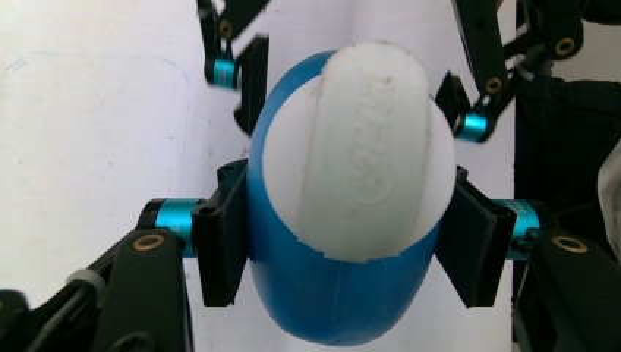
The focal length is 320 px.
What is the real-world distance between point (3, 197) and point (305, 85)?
13.93 inches

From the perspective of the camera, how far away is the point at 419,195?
0.226 ft

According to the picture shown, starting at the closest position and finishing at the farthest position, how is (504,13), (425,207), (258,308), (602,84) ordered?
(425,207)
(258,308)
(504,13)
(602,84)

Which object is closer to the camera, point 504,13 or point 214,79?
point 214,79

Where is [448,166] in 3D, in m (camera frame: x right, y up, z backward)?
(0.033, 0.002, -0.076)

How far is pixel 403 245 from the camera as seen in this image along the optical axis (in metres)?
0.07

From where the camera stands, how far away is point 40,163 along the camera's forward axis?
0.29 meters

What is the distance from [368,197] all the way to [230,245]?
3.9 centimetres

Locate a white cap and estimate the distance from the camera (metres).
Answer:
(359, 156), 0.066 metres

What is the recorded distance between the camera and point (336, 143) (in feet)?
0.21

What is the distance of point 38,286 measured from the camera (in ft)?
0.92

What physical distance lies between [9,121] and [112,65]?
0.11m

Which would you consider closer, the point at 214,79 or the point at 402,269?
the point at 402,269

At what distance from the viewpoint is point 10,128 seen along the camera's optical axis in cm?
29.4

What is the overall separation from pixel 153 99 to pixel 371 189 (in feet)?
0.94

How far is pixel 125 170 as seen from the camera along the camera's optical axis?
28.9 centimetres

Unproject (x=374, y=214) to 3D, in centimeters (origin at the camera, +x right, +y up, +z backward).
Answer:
(1.4, -0.8, -6.9)

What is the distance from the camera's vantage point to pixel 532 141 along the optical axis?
0.38m
